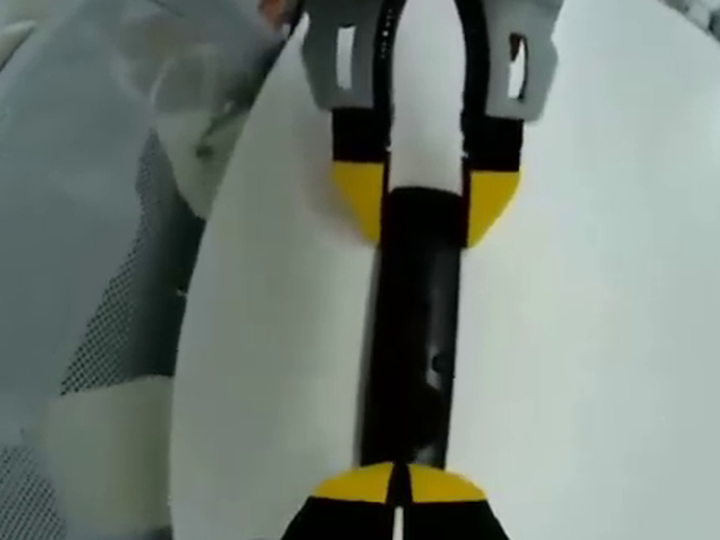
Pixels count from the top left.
Say how far the spot at pixel (223, 250) is from the spot at pixel (636, 168).
Options: 45cm | 28cm | 72cm
28cm
Tell me the distance from the camera to the spot at pixel (527, 444).
Options: 6cm | 3cm | 27cm | 13cm
13cm
Ranking the spot at pixel (636, 168) and the spot at pixel (515, 347) by distance from the camera, which comes out farther?
Options: the spot at pixel (515, 347) | the spot at pixel (636, 168)
the spot at pixel (636, 168)
Tell me by how much the spot at pixel (223, 250) is farther from the camera than the spot at pixel (325, 433).
Options: 7cm | 14cm | 3cm
3cm
Please determine how far apart the spot at pixel (507, 346) and the spot at pixel (527, 444) are.
Options: 3cm | 5cm
5cm
How far does the spot at pixel (507, 346) lie from the point of view of this shot?
Options: 15cm | 7cm
15cm
What's the distance to the spot at pixel (329, 353) from the camera position?
Options: 7cm | 15cm
15cm
